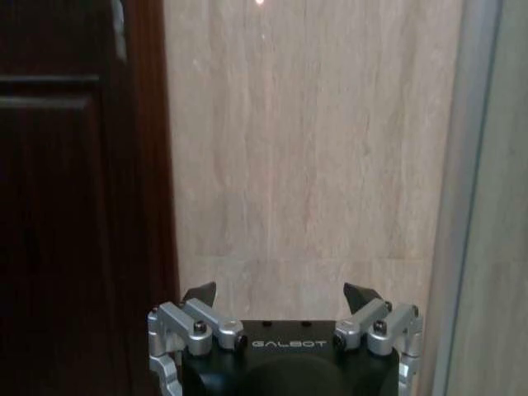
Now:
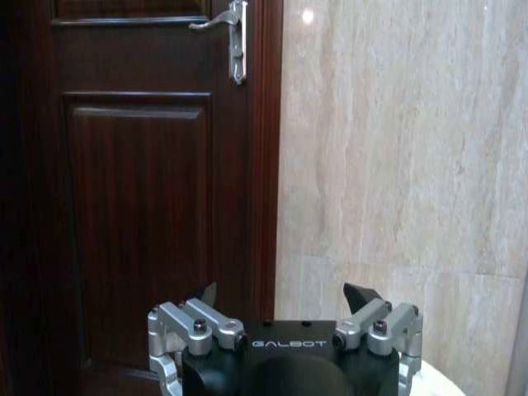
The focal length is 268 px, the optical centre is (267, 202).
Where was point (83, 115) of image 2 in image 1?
out of view
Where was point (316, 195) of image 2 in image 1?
[217, 189]
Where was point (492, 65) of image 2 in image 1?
[392, 35]
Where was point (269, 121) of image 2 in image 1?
[154, 107]
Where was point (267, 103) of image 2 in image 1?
[150, 85]
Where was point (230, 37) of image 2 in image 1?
[113, 9]
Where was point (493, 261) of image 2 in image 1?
[403, 244]
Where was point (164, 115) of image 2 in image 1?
[44, 105]
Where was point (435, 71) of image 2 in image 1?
[334, 42]
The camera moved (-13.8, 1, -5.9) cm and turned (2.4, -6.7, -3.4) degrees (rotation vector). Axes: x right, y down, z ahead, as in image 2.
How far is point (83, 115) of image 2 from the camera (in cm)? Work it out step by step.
Same point in image 1: out of view, so can't triangulate
Depth by eye: about 73.1 cm
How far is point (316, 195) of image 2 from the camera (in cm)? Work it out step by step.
Same point in image 1: (217, 189)
Lens distortion: small
Corrected for the turn = (217, 189) rotated by (-2.4, 6.7, 3.4) degrees = (249, 198)
Shift in x = 249 - 316 = -67 px
Pixels from centre = 249 - 267 = -18 px
Depth = (focal length * move right - pixels from centre * move ahead) / shift = (268 * (-13.8) - (-18) * (-5.9)) / (-67) = (-3698.4 - 106.2) / (-67) = -3804.6 / (-67) = 56.8 cm
